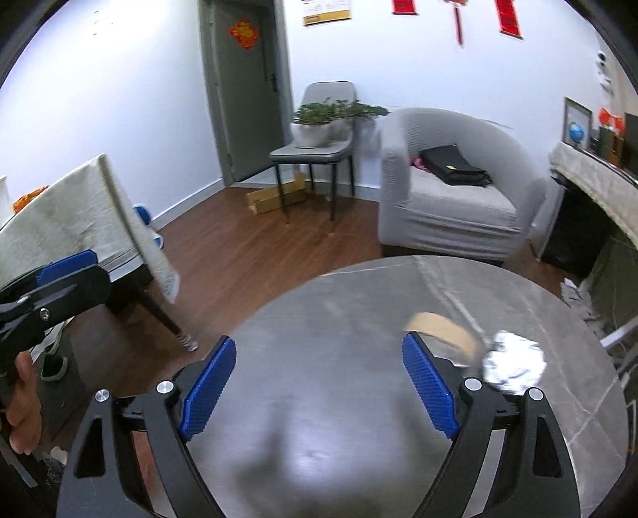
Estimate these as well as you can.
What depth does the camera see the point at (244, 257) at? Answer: 47.8 in
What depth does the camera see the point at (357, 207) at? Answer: 61.0 in
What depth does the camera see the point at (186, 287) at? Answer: 42.3 in
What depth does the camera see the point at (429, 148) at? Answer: 42.2 in
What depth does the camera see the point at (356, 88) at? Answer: 46.1 in
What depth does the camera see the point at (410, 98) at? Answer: 42.5 in
